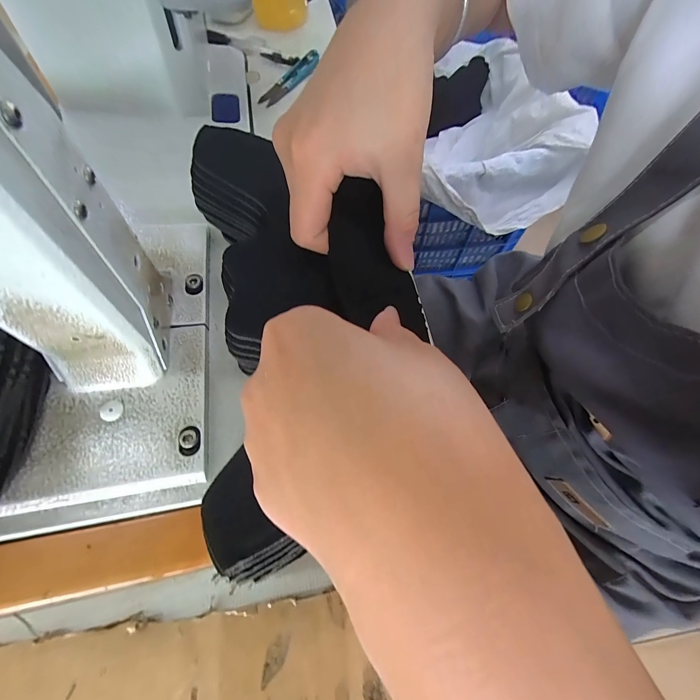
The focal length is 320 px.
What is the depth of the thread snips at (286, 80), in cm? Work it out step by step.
Edges: (261, 104), (316, 50)
Actual span ≈ 8.8 cm
Apparent span = √((316 - 261)² + (104 - 50)²) = 77 px
Depth = focal length × actual span / apparent span = 320 × 8.8 / 77 = 36.6 cm
